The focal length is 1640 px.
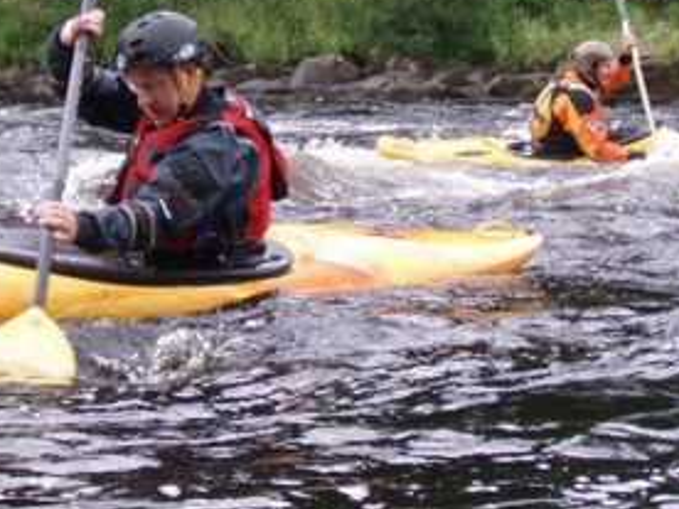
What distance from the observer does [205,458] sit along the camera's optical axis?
3.80 m

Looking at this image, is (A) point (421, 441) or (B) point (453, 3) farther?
(B) point (453, 3)

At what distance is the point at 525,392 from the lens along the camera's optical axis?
14.9 ft

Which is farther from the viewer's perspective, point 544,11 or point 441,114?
point 544,11

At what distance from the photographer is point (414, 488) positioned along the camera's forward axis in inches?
142

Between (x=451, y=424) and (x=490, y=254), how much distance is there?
2.35m

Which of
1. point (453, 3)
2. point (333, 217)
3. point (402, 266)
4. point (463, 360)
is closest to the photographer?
point (463, 360)

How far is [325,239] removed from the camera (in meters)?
6.23

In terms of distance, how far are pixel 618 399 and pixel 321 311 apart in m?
1.40

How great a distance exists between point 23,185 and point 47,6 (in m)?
12.3

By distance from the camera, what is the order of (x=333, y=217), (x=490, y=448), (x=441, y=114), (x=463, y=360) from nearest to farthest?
(x=490, y=448) < (x=463, y=360) < (x=333, y=217) < (x=441, y=114)

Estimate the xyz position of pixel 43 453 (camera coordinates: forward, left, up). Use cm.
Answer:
(382, 70, -47)

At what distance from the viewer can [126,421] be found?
4167 millimetres

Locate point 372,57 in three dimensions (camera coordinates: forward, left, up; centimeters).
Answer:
(1940, -38, 231)

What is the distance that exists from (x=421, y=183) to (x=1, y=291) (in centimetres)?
487

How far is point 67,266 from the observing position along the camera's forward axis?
17.6ft

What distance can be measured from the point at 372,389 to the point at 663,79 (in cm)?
1386

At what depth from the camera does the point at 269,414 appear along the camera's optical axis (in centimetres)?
426

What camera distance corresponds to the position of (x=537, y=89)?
57.7ft

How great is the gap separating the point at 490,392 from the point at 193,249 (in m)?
1.44

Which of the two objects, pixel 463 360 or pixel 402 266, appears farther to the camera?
pixel 402 266

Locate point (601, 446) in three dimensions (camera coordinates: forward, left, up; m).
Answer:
(3.99, -0.61, -0.45)

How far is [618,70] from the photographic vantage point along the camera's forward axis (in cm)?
1090
